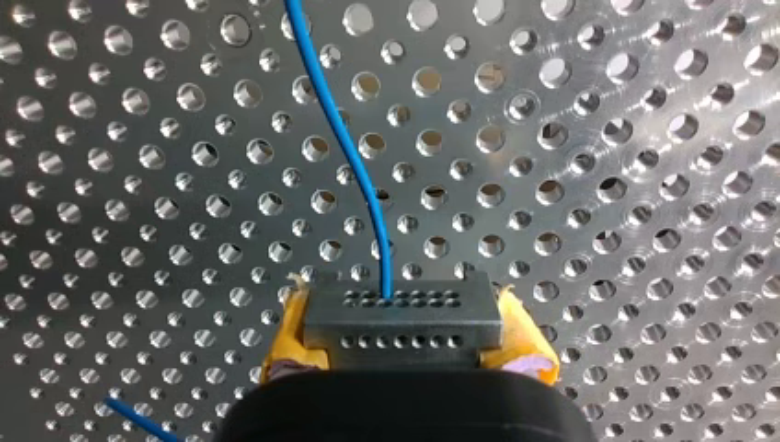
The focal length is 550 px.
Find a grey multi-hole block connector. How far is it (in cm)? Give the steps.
Position in the image: (429, 328)
Endpoints: (303, 325), (498, 319)
Span in pixels = sqrt((498 - 303)^2 + (325 - 319)^2) = 195 px
Actual span ≈ 3.9 cm
Distance from the camera = focal length * actual span / span in pixels = 550 * 3.9 / 195 = 11.0 cm
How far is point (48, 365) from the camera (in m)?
0.252
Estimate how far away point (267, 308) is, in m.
0.226
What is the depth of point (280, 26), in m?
0.176
